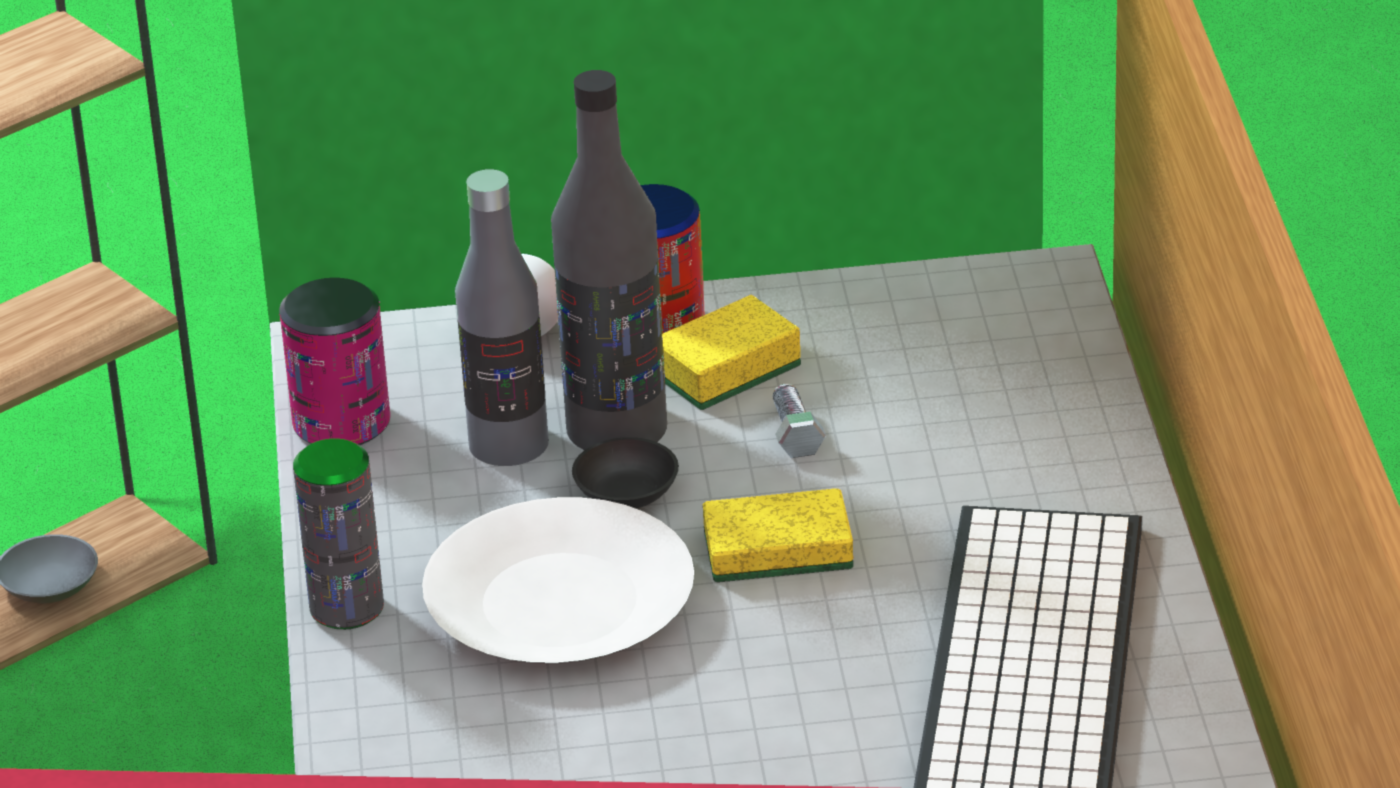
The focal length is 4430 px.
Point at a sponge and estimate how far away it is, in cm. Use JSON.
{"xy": [777, 535], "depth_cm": 315.7}
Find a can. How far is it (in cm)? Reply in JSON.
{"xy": [335, 361], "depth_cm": 326.2}
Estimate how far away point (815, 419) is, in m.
3.273
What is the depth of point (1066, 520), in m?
3.173
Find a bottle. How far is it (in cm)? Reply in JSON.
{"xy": [607, 283], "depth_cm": 320.3}
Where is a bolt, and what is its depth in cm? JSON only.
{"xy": [796, 424], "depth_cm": 326.1}
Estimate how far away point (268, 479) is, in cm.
476.2
